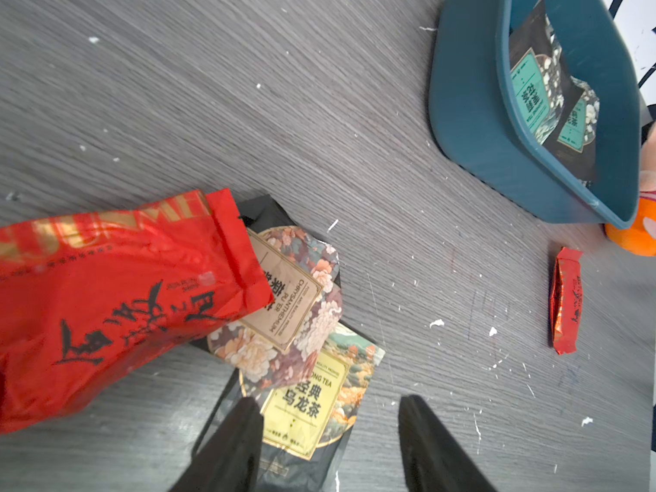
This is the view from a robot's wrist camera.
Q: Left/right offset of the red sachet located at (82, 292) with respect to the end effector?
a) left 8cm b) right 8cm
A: a
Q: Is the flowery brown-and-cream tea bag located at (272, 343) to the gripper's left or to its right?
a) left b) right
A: a
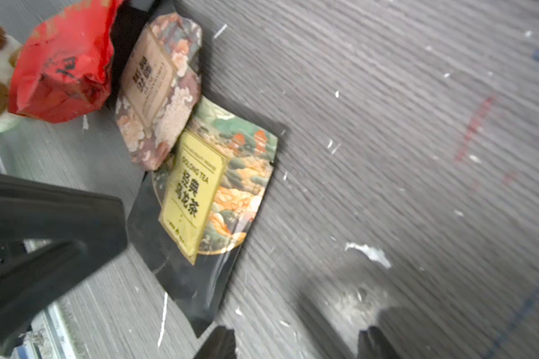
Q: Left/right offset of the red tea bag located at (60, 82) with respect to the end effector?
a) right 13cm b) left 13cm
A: b
